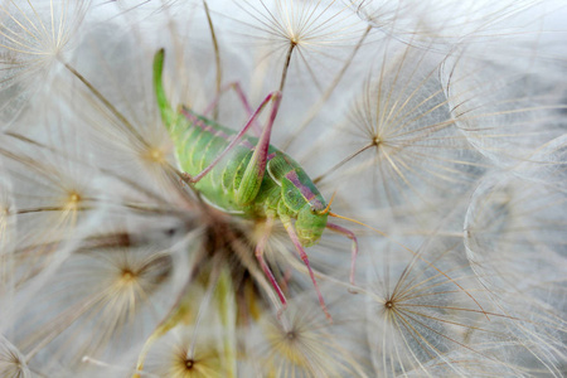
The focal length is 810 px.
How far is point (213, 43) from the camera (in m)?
0.105
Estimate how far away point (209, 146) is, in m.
0.089
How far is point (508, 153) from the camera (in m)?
0.089
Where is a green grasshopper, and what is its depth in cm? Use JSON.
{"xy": [250, 175], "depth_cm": 8.3}
